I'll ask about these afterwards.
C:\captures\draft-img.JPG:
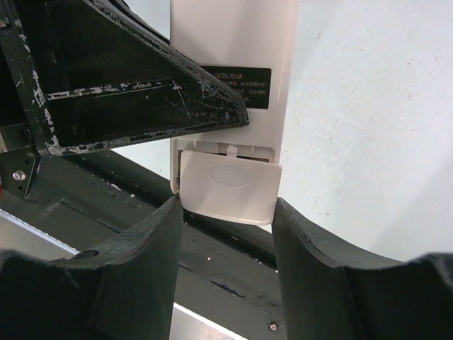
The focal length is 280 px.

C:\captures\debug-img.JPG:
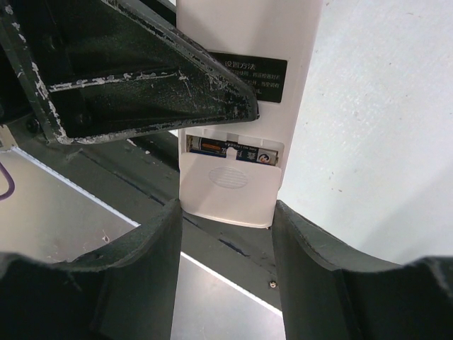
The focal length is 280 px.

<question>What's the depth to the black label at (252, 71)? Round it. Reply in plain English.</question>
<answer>It's roughly 11 centimetres from the lens.</answer>
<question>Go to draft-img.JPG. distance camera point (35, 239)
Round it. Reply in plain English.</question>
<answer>I'd say 40 centimetres.</answer>
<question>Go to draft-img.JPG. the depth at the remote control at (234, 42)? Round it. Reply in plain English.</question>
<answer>It's 12 centimetres away.</answer>
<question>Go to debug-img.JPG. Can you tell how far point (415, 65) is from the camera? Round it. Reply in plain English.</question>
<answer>It's 26 centimetres away.</answer>
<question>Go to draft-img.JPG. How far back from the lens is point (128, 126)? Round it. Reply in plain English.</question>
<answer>Roughly 12 centimetres.</answer>
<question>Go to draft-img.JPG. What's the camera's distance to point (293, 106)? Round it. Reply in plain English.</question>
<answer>That's 31 centimetres.</answer>
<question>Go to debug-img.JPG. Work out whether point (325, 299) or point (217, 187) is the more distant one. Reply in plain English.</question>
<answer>That would be point (217, 187).</answer>
